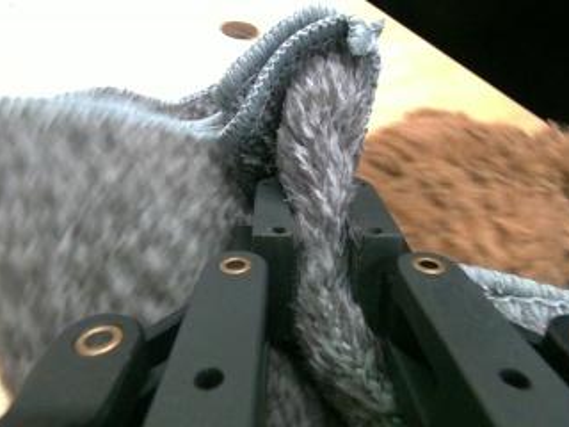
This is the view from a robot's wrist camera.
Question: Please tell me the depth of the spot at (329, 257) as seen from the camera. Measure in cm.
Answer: Approximately 8.7 centimetres.

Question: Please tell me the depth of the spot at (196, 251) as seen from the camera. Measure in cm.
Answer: Approximately 9.8 centimetres.

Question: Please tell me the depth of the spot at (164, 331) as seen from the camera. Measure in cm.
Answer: Approximately 7.2 centimetres.

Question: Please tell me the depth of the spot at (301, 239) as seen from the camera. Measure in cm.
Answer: Approximately 9.0 centimetres.

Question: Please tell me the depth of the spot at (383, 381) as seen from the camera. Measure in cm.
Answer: Approximately 7.8 centimetres.

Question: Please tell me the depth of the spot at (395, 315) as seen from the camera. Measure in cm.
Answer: Approximately 7.9 centimetres.

